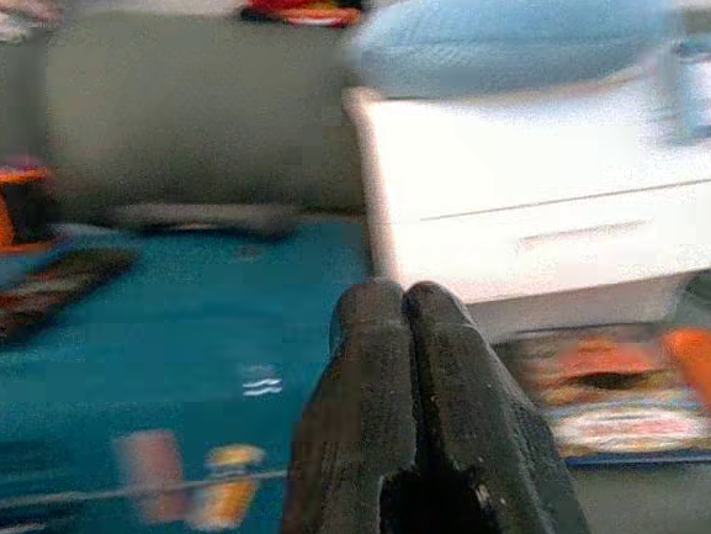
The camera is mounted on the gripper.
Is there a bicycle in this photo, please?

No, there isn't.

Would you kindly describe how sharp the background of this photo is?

The background is noticeably blurred, apparently from motion.

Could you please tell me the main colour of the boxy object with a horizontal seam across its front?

White

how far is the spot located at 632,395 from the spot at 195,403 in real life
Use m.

0.389

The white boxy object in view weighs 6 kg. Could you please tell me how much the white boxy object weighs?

6 kg

